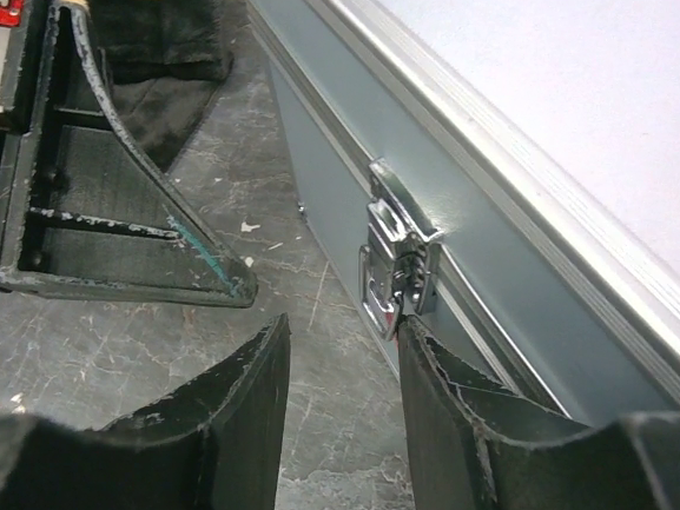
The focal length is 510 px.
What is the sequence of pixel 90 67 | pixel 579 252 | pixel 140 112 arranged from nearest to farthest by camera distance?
pixel 579 252 < pixel 90 67 < pixel 140 112

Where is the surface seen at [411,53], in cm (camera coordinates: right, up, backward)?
(1.4, 3.9, -10.0)

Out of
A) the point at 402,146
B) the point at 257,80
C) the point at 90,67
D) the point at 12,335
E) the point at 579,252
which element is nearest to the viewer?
the point at 579,252

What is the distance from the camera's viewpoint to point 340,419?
221 mm

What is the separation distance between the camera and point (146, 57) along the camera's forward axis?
0.347 m

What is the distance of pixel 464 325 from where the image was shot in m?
0.122

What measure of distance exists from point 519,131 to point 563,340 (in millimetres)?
36

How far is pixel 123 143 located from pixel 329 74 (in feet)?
0.289

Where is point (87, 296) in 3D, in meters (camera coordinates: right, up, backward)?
(-0.088, -0.014, -0.179)

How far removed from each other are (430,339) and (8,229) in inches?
5.31

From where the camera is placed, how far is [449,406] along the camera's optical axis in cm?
7.9

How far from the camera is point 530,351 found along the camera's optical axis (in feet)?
0.318

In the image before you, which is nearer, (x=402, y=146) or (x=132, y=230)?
(x=402, y=146)

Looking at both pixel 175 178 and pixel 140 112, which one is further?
pixel 140 112

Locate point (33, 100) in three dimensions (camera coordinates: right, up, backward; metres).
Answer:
(-0.101, 0.051, -0.169)

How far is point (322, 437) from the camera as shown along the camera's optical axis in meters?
0.217

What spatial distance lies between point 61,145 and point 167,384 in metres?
0.116

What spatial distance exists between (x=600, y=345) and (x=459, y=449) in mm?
29

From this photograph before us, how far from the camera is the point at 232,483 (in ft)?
0.232

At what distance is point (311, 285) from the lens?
0.867ft

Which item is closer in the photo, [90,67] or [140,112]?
[90,67]

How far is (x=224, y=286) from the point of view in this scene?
0.191 meters
